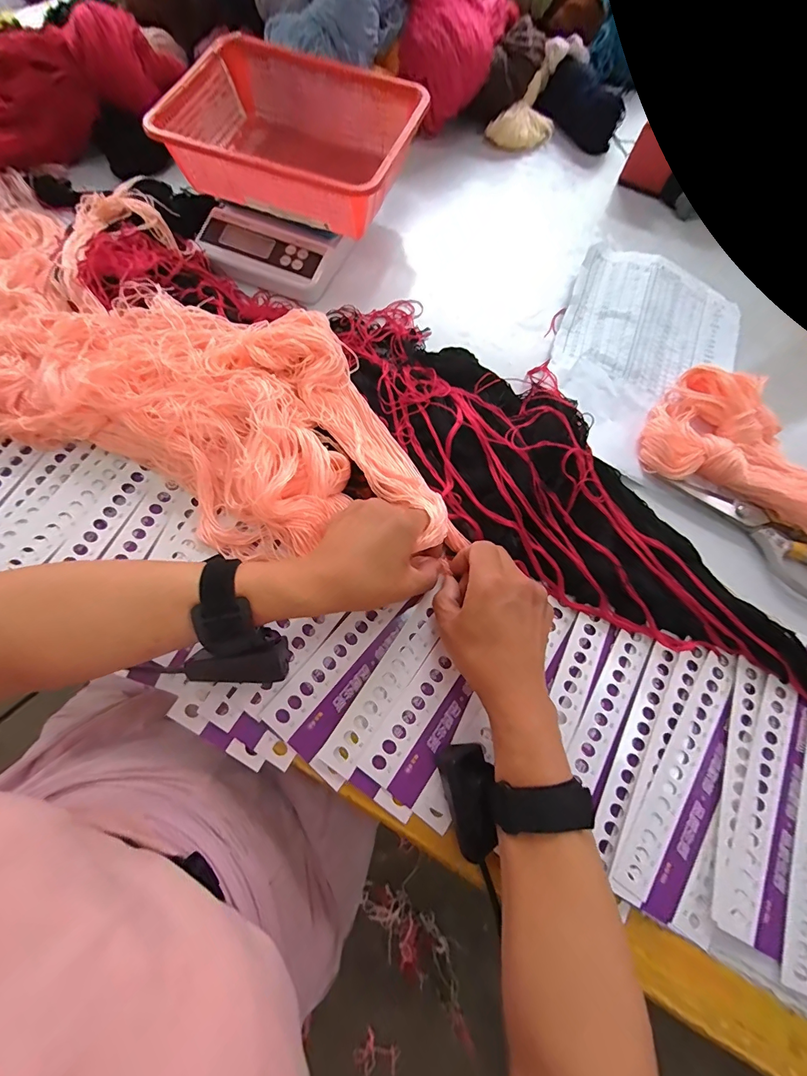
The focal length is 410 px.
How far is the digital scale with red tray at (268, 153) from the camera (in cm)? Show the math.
Edge pixels: (148, 112), (379, 210)
Real size ≈ 28.9 cm
Size in pixels = √((379 - 148)² + (210 - 112)²) = 251 px
Depth = focal length · real size / size in pixels = 410 · 28.9 / 251 = 47.2 cm
